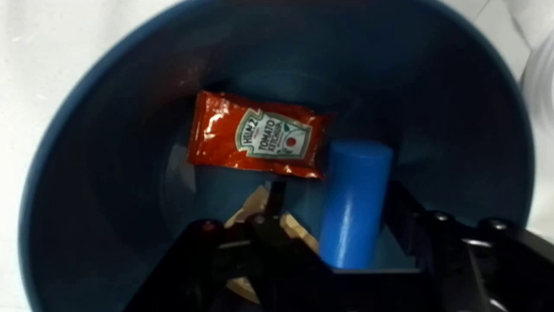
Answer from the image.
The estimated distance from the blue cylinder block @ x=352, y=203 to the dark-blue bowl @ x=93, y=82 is 115 mm.
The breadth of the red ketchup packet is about 33 mm.
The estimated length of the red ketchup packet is 60 mm.
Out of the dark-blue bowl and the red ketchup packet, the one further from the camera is the red ketchup packet.
